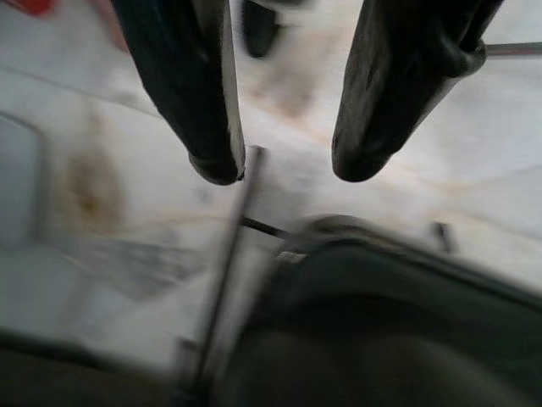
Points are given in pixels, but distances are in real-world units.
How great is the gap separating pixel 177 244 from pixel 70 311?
347 mm

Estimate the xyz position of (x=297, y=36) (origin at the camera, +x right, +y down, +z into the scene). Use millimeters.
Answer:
(47, -321, 633)

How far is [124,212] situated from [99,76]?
10.38 inches

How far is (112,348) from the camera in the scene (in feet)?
2.63

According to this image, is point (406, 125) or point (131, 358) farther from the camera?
point (131, 358)

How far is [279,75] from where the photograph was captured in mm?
644

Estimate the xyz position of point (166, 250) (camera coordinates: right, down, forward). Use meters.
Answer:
(-0.218, 0.088, 0.696)

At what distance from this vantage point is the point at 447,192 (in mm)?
687

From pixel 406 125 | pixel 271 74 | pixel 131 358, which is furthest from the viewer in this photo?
pixel 131 358

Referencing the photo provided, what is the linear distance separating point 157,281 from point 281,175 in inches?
13.67

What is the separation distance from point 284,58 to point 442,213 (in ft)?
1.45

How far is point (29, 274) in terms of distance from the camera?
0.79m

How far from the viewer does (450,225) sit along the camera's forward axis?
69.9cm

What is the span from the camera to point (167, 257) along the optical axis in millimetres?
700

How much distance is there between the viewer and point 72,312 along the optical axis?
31.28 inches

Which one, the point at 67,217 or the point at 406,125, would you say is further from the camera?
the point at 67,217

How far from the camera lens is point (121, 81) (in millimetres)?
640

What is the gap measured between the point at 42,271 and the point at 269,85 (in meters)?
0.67

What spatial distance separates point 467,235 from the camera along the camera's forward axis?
2.316 ft

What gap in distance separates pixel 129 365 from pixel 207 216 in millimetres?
437

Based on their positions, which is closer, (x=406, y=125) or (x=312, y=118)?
(x=406, y=125)

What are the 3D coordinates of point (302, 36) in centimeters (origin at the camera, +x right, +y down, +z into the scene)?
(5.7, -32.1, 63.3)

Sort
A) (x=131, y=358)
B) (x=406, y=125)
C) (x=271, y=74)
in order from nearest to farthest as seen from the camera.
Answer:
(x=406, y=125) → (x=271, y=74) → (x=131, y=358)
